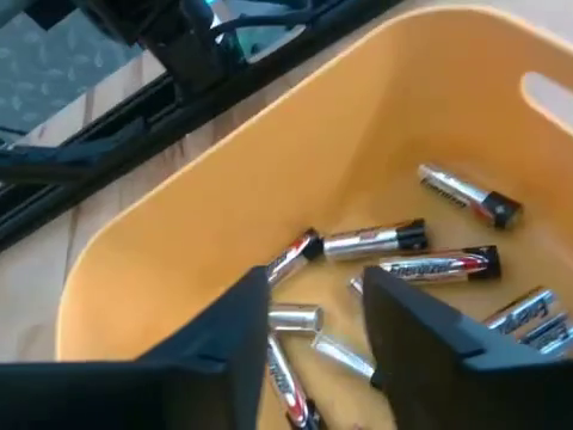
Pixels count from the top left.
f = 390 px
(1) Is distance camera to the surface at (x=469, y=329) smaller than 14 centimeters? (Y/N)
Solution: Y
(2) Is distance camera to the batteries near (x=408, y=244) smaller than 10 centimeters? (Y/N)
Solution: N
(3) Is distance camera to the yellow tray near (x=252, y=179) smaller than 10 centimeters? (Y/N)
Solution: N
